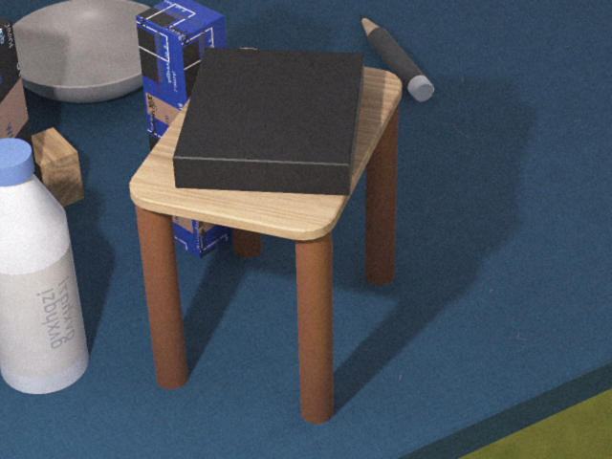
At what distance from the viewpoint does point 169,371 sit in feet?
2.93

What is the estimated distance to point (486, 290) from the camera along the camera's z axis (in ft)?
3.19

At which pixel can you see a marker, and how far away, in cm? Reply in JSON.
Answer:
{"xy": [398, 61], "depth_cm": 117.4}

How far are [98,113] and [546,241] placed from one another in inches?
15.10

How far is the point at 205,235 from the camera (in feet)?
3.27

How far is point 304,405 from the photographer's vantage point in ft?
2.86

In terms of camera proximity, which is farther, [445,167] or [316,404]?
[445,167]

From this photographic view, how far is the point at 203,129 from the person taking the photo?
813mm

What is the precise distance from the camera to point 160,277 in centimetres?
84.5

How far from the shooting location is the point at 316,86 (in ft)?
2.78

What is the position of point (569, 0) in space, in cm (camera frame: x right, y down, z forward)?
(23.9, -20.8, 128.0)

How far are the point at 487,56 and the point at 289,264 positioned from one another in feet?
1.05

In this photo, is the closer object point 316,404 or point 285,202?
point 285,202

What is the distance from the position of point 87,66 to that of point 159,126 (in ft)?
0.88

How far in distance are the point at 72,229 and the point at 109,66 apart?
0.709 ft

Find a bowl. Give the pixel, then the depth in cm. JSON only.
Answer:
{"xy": [80, 50], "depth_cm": 122.1}

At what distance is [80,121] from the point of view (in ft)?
3.75

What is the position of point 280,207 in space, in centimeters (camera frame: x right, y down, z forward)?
(-1.4, -1.2, 79.1)
